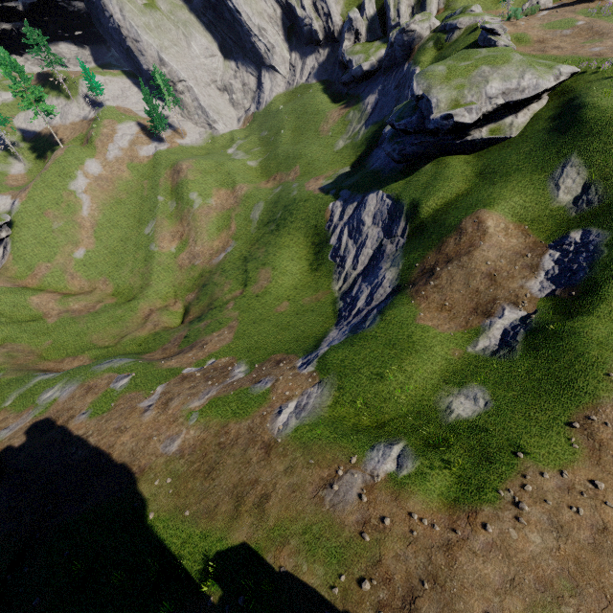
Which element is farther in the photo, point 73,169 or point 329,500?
point 73,169

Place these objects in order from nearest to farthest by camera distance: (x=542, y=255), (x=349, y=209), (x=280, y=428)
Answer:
(x=280, y=428) < (x=542, y=255) < (x=349, y=209)

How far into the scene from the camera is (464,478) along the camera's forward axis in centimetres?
1380

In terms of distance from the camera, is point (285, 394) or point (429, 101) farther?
point (429, 101)

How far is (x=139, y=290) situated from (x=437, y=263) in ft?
137

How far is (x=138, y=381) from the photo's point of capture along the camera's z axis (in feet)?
86.9

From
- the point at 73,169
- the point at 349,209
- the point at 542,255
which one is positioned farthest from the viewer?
the point at 73,169

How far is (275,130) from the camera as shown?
199 ft

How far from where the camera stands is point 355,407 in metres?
19.2

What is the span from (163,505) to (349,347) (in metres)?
14.8

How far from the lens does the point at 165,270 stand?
47562 mm

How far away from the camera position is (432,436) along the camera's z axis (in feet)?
52.6

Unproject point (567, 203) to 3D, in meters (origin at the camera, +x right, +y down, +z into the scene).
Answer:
(18.65, -7.36, 21.91)

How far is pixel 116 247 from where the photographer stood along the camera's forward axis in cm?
5100

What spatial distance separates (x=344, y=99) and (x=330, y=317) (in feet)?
155

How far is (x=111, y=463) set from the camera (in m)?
20.2

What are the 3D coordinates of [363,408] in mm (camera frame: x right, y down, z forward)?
(3539, 6334, 19031)

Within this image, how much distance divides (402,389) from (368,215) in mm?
21660

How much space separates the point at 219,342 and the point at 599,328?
28.6 m

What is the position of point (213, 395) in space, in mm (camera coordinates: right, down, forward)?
(-7070, 6707, 23203)

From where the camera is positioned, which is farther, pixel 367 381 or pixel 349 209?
pixel 349 209

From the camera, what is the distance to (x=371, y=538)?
12.9m

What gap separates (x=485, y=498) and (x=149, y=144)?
72.9 metres
